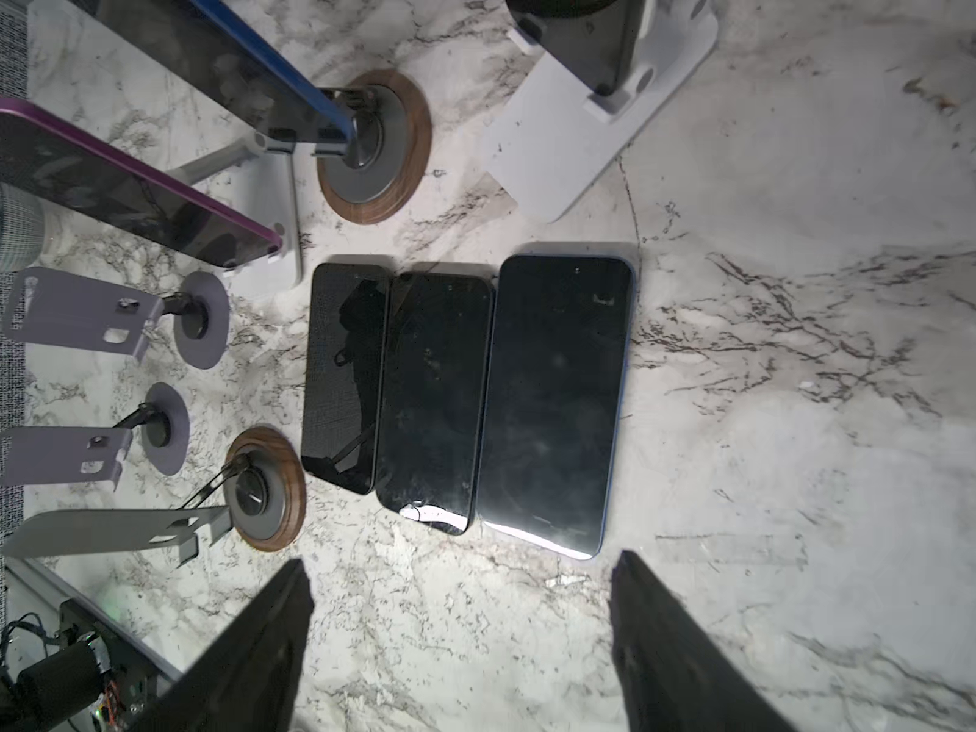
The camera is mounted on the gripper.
Compared with the jaws, the white stand at (558, 133) is off to the right.
Distance from the fingertips to the phone at (440, 306): 17.3 centimeters.
Going by the hand-eye camera, the hand must shift toward the white stand at (558, 133) up.
